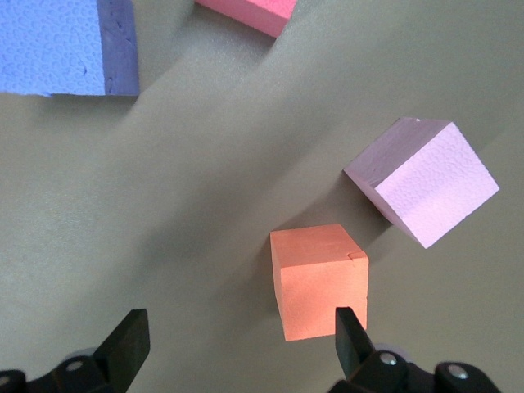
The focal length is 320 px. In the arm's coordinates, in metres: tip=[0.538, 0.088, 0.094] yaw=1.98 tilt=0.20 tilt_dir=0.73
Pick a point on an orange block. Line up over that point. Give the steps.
Orange block: pixel (321, 268)
Going straight down, the gripper lands at: (241, 234)
Gap right in the picture ≈ 0.051 m
Gap up in the picture ≈ 0.001 m
Picture right, in the arm's axes = (cos(yaw), sin(yaw)) = (cos(1.98), sin(1.98)) = (-0.398, 0.917)
Picture up, in the arm's axes = (-sin(yaw), cos(yaw)) = (-0.917, -0.398)
Move = gap right * picture right + gap up * picture up = 0.051 * (-0.398, 0.917) + 0.001 * (-0.917, -0.398) = (-0.021, 0.046) m
Goal = tip + move = (0.538, 0.088) + (-0.021, 0.046) = (0.517, 0.134) m
Length of the move = sqrt((-0.021)^2 + 0.046^2) = 0.051 m
Lined up before moving (within 0.02 m)? 0.051 >= 0.02, so no
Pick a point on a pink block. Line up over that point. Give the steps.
Pink block: pixel (421, 173)
Going straight down, the gripper lands at: (241, 234)
Gap right in the picture ≈ 0.110 m
Gap up in the picture ≈ 0.062 m
Picture right, in the arm's axes = (cos(yaw), sin(yaw)) = (cos(1.98), sin(1.98)) = (-0.398, 0.917)
Picture up, in the arm's axes = (-sin(yaw), cos(yaw)) = (-0.917, -0.398)
Move = gap right * picture right + gap up * picture up = 0.110 * (-0.398, 0.917) + 0.062 * (-0.917, -0.398) = (-0.101, 0.076) m
Goal = tip + move = (0.538, 0.088) + (-0.101, 0.076) = (0.437, 0.164) m
Length of the move = sqrt((-0.101)^2 + 0.076^2) = 0.126 m
Lined up before moving (within 0.02 m)? 0.126 >= 0.02, so no
